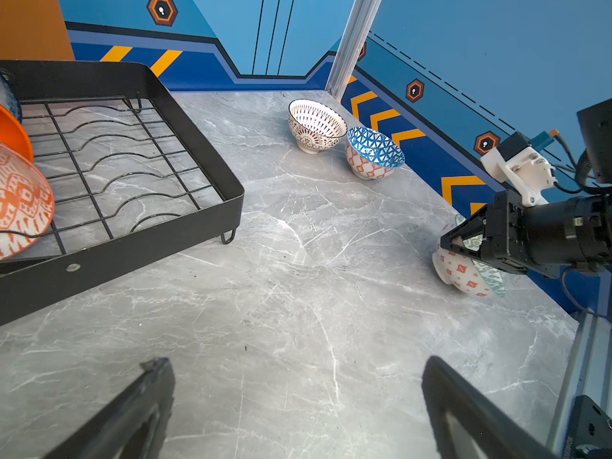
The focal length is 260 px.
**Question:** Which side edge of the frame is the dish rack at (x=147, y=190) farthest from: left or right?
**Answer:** right

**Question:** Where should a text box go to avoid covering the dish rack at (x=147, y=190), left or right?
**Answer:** right

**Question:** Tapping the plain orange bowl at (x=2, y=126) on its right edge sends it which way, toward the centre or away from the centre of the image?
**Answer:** away from the centre

